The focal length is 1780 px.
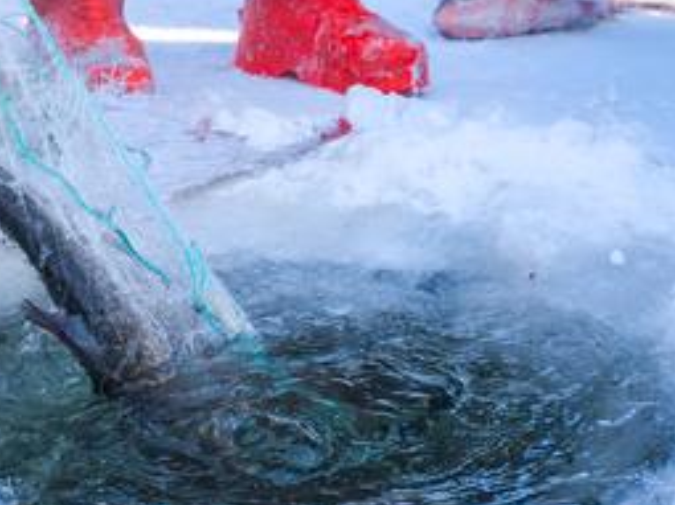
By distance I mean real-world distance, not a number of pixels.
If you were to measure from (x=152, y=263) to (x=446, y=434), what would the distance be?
1.49 feet

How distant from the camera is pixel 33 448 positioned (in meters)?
2.03

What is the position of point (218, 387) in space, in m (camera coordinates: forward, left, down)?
(2.15, 0.14, 0.16)

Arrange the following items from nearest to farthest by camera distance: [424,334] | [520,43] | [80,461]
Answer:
[80,461] → [424,334] → [520,43]

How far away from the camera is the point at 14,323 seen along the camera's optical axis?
240 centimetres

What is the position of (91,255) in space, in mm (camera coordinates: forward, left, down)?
(2189, 303, 3)

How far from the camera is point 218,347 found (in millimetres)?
2227

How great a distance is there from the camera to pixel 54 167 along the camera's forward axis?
7.45 feet

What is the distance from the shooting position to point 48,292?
7.38 feet

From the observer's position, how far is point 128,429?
2.06 metres

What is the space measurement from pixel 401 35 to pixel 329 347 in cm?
132

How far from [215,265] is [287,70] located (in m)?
1.12

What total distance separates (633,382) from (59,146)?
795 millimetres

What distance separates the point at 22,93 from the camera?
2.32 metres

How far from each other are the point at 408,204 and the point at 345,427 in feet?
2.76

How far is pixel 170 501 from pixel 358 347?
1.65 feet

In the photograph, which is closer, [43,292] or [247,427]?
[247,427]

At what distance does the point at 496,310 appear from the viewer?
2.49 metres

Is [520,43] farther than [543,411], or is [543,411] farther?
[520,43]

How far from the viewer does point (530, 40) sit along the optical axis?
4040mm

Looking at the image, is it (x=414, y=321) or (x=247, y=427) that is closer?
(x=247, y=427)

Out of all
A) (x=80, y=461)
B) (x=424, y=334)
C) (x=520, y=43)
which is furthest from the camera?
(x=520, y=43)

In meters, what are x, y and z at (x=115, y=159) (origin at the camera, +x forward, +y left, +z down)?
(2.40, 0.30, -0.13)
